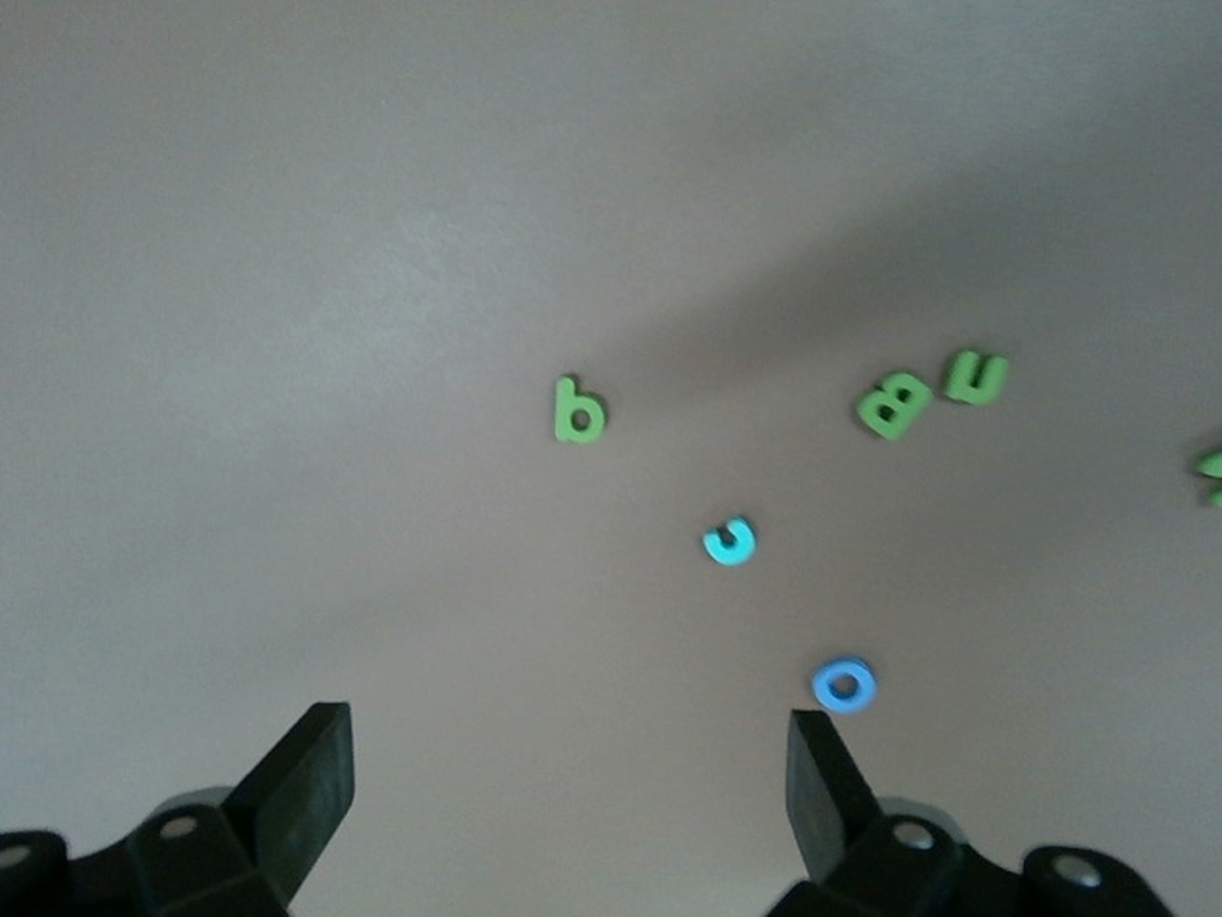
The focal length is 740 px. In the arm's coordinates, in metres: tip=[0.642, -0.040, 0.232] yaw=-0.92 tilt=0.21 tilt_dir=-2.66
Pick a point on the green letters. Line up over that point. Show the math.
Green letters: pixel (579, 411)
Spot straight below the gripper: (612, 454)
Error right in the image ≈ -0.016 m
Error up in the image ≈ 0.024 m
Image right, in the arm's axes = (cos(yaw), sin(yaw)) = (cos(-0.92), sin(-0.92)) = (0.606, -0.796)
Image up, in the arm's axes = (-sin(yaw), cos(yaw)) = (0.796, 0.606)
Move = error right × image right + error up × image up = -0.016 × (0.606, -0.796) + 0.024 × (0.796, 0.606) = (0.009, 0.027) m
Target = tip + move = (0.642, -0.040) + (0.009, 0.027) = (0.651, -0.013) m
Distance to move = √(0.009² + 0.027²) = 0.028 m
Lined up to begin with (within 0.02 m)? 0.028 ≥ 0.02, so no
